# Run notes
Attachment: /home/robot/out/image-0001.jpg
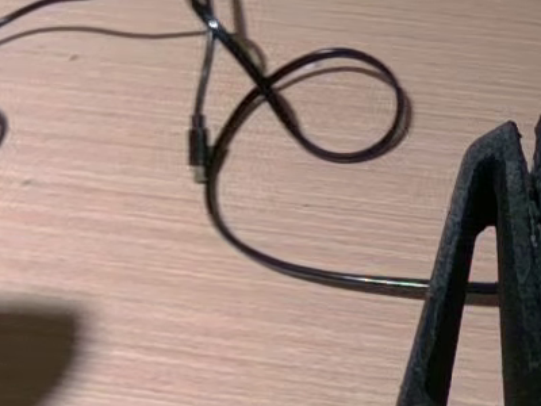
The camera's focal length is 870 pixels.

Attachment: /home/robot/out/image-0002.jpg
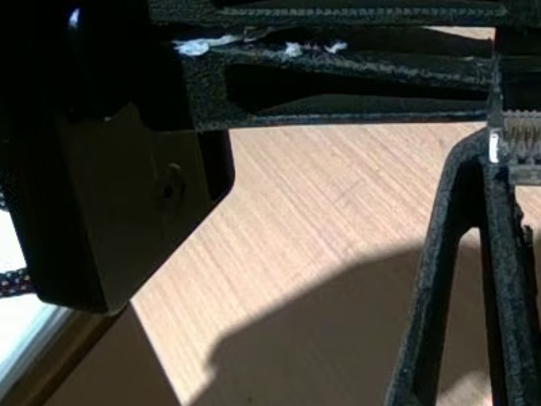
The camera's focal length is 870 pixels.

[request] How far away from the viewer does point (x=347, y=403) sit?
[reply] About 48.2 cm
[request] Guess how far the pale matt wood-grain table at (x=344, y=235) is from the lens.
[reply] About 54.5 cm
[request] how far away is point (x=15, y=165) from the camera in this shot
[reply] About 16.4 cm
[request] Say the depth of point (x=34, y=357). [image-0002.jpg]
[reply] About 138.6 cm
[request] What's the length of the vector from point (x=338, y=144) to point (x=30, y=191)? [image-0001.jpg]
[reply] About 13.1 cm
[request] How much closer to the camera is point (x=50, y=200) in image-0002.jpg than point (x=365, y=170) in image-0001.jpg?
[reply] 21.4 cm
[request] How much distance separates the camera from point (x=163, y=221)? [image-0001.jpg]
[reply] About 37.7 cm
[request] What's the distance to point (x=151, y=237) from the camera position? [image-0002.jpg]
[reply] About 18.7 cm
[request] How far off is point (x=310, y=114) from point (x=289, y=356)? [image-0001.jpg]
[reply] About 13.0 cm
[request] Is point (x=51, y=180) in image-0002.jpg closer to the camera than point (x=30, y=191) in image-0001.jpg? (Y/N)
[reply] Y
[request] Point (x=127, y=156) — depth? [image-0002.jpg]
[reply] About 17.6 cm
